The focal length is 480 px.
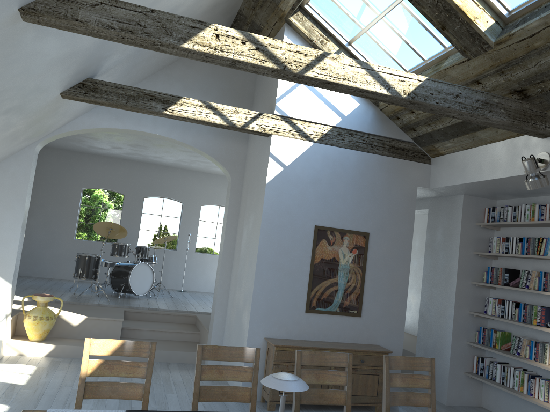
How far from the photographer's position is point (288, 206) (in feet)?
18.6

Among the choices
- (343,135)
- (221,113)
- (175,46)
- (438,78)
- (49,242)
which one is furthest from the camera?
(49,242)

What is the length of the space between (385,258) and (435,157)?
4.87 ft

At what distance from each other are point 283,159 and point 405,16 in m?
2.02

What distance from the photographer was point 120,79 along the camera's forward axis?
584cm

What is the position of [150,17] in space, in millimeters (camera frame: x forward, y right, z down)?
(3382, -883, -1337)

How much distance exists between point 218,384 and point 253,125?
320cm

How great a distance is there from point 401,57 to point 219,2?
86.4 inches

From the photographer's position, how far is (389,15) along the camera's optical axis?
16.6 feet

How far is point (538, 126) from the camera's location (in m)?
4.35

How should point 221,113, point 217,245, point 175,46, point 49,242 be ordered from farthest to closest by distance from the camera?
1. point 217,245
2. point 49,242
3. point 221,113
4. point 175,46

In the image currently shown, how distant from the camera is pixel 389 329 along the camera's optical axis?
598 cm

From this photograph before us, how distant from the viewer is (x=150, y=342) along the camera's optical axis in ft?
10.7

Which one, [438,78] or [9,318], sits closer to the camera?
[438,78]

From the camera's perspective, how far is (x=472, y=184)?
222 inches

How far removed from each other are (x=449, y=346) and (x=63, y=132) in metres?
5.77

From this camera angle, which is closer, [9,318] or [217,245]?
[9,318]

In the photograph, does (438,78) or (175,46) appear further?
(438,78)

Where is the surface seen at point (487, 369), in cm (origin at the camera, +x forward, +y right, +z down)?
(603, 270, 207)

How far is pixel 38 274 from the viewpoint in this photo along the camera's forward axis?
10670mm

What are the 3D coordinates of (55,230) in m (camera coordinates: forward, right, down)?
(10.82, -4.98, 0.55)

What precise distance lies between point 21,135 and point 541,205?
241 inches

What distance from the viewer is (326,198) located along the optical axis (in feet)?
19.1
